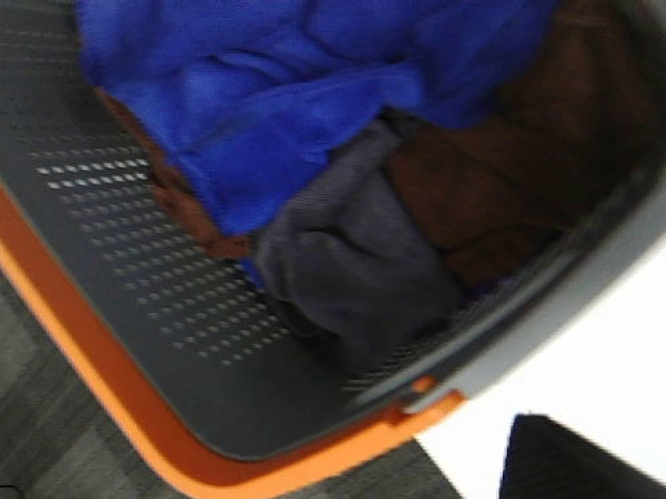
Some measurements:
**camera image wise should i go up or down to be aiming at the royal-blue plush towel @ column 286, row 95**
Up

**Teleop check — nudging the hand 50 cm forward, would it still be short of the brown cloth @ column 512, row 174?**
Nope

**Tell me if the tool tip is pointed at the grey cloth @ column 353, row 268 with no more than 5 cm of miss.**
Nope

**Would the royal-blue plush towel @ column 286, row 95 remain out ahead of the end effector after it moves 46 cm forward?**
Nope

